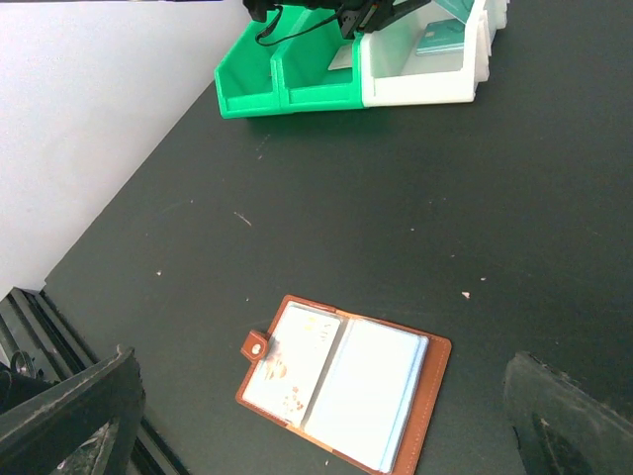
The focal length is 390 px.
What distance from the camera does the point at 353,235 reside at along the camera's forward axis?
14.94 inches

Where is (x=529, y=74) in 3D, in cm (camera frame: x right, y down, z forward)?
(22.0, -16.6, 38.9)

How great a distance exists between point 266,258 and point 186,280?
0.111 metres

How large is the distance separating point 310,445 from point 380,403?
0.065 m

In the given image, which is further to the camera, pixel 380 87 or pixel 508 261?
pixel 380 87

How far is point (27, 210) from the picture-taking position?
626 millimetres

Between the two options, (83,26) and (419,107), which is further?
(83,26)

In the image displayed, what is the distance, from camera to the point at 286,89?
1.607ft

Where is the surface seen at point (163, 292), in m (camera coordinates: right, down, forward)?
(-0.179, 0.064, 0.464)

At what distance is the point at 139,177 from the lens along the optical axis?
2.158 feet

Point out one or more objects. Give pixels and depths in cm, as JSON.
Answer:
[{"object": "holder", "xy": [319, 362], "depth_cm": 31.3}]

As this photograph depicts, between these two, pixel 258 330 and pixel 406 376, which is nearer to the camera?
pixel 406 376

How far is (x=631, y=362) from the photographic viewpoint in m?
0.230

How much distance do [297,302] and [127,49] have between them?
58.5 cm

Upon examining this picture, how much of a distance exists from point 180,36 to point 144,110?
0.519 ft

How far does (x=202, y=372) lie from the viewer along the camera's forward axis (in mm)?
372

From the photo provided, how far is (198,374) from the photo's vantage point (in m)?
0.374

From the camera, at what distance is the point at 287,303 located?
36.7cm
